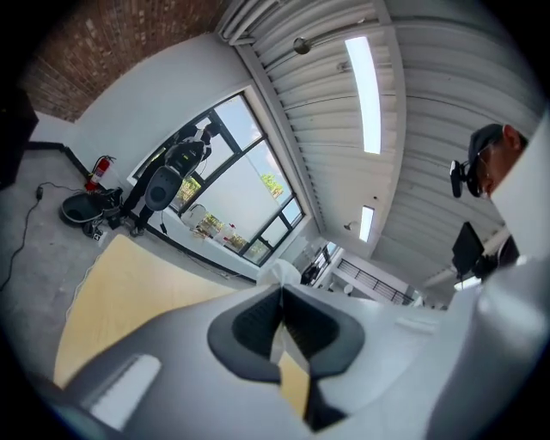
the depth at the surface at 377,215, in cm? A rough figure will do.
I'd say 224 centimeters.

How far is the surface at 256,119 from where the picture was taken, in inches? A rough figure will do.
Its depth is about 80 inches.

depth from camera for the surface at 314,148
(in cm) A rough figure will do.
216 centimeters or so.

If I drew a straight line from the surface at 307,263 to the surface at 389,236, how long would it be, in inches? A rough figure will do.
It's about 94 inches.

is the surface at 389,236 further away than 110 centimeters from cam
yes

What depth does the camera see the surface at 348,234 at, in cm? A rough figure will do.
367 centimeters, roughly.

